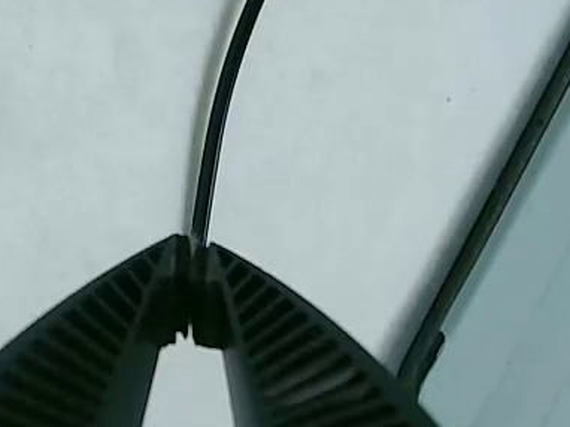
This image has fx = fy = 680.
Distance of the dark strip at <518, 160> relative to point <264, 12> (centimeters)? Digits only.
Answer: 16
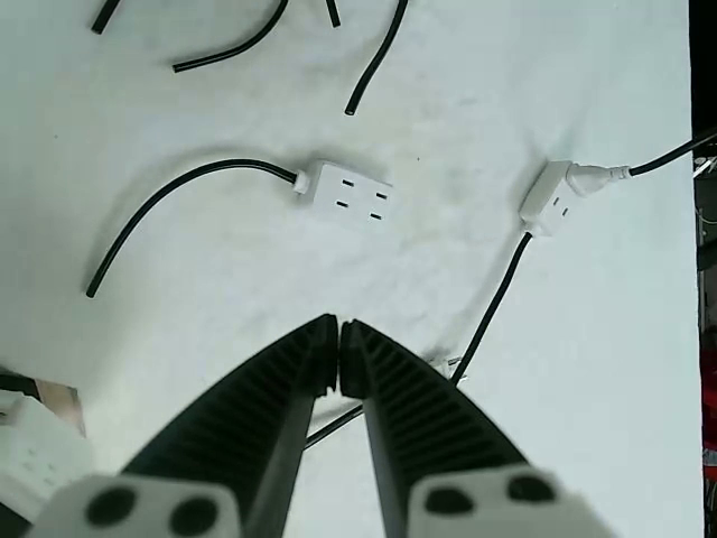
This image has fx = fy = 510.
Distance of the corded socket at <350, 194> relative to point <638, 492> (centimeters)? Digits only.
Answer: 37
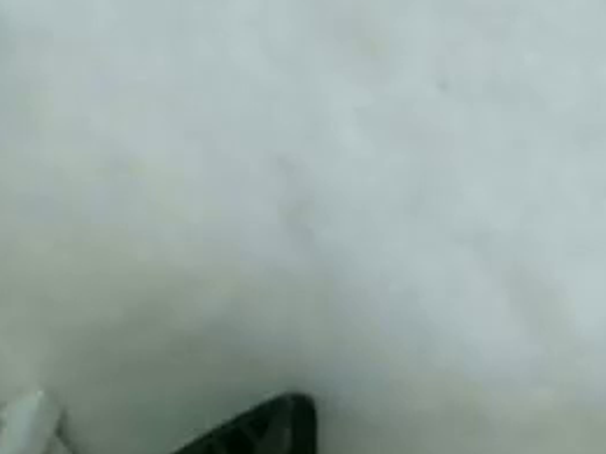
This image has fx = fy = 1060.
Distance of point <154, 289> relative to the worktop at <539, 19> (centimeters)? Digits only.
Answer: 6
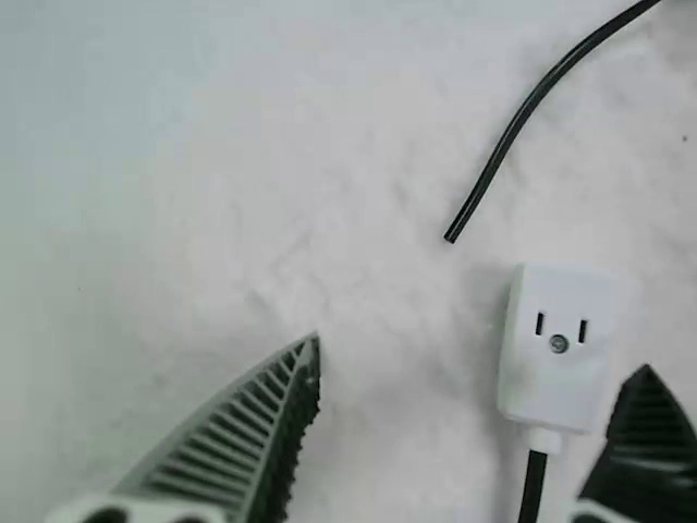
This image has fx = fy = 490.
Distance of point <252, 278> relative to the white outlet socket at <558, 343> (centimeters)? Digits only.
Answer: 10
